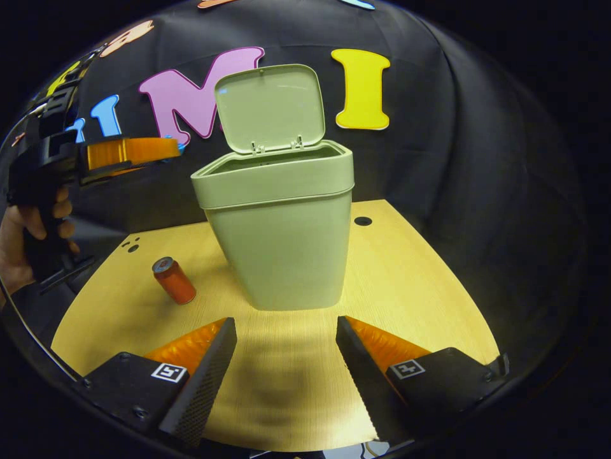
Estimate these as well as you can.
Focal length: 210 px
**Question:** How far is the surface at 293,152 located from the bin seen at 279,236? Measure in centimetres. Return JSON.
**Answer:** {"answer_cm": 19.7}

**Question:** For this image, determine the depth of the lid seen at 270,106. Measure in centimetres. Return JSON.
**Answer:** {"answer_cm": 30.5}

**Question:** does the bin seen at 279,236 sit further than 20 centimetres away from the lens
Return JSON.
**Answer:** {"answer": true}

